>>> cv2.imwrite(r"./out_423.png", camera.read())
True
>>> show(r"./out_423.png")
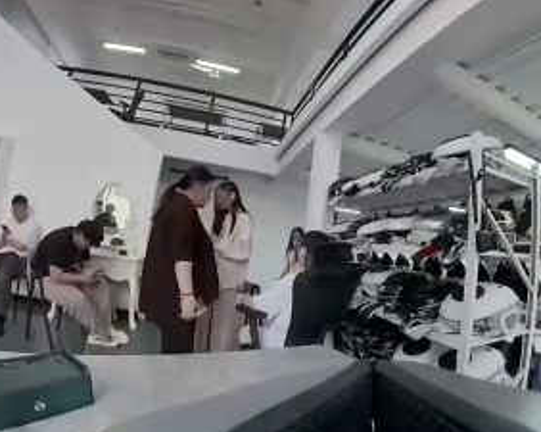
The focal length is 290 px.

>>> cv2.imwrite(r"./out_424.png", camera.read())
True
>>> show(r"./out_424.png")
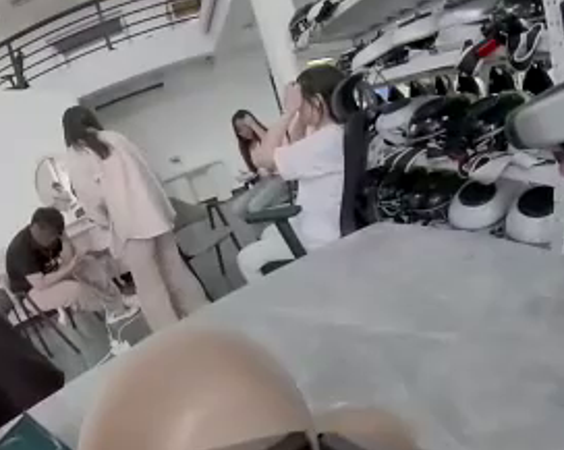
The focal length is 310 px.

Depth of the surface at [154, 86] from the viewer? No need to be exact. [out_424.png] 5.3 m
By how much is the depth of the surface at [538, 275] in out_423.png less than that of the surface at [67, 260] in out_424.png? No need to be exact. 1.2 m
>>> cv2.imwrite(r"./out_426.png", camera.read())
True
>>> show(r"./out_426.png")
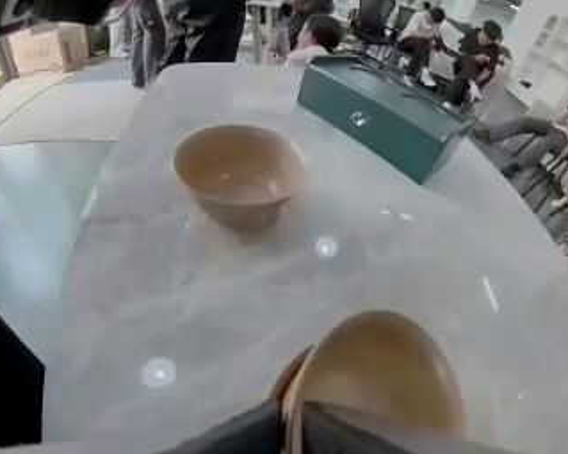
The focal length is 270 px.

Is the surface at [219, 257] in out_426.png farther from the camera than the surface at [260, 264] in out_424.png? no
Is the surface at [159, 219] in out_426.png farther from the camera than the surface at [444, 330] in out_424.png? no
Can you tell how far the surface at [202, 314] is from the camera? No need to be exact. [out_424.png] 0.6 m
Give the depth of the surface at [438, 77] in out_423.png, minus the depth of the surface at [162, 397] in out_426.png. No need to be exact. 1.7 m
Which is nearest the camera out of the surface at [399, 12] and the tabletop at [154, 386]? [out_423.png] the tabletop at [154, 386]
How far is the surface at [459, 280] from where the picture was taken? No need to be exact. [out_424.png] 0.5 m
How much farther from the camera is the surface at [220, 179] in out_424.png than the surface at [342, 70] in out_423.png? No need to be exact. 3.4 m
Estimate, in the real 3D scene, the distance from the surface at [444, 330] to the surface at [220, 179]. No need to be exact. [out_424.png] 6.0 m
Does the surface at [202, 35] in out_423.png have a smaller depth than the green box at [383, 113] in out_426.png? no
